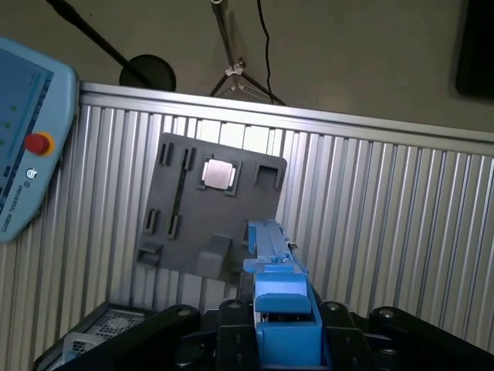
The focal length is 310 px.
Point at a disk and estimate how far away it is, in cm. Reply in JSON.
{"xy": [218, 173], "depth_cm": 47.9}
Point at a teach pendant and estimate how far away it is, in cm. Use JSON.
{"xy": [22, 147], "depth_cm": 46.6}
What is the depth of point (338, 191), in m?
0.50
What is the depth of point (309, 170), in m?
0.50
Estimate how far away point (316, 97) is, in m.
1.30
